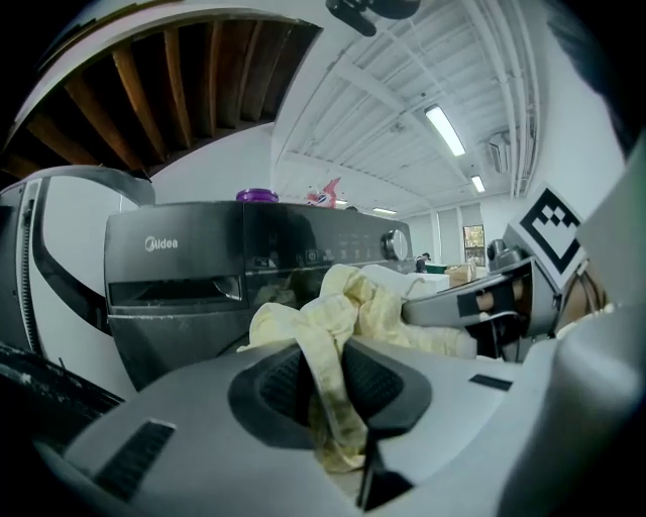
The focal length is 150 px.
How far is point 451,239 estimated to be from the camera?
4.096 m

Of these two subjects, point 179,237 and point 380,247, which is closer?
point 179,237

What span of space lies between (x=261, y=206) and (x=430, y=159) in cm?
344.5

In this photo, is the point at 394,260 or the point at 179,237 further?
the point at 394,260

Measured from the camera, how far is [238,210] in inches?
6.38

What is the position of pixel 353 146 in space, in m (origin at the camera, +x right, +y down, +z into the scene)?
(0.552, -1.905, 2.129)

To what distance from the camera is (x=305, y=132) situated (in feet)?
5.937

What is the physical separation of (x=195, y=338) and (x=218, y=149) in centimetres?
190.5

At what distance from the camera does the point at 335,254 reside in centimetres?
21.7

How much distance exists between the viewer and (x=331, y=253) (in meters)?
0.214

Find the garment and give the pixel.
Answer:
(356,304)

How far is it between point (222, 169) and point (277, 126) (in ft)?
2.702

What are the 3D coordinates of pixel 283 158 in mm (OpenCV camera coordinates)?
(-584, -1658, 2106)

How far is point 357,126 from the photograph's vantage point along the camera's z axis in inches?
66.11

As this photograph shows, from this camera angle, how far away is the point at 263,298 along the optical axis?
0.169 metres

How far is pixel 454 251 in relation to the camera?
4.051m

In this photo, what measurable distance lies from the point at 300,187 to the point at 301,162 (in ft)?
3.780

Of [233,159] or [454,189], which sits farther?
[454,189]
